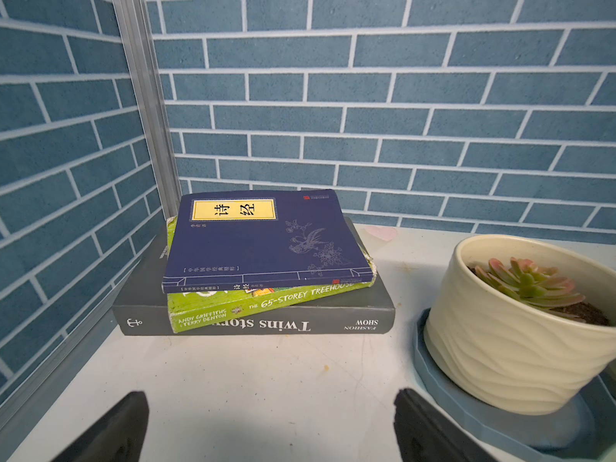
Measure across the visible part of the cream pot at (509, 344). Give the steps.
Actual size ≈ 12.8 cm
Edge pixels: (503, 409), (567, 249)
Size in the image = √((567 − 503)² + (409 − 249)²) = 172 px
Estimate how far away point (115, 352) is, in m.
0.255
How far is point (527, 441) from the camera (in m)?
0.183
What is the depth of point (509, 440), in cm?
17.8
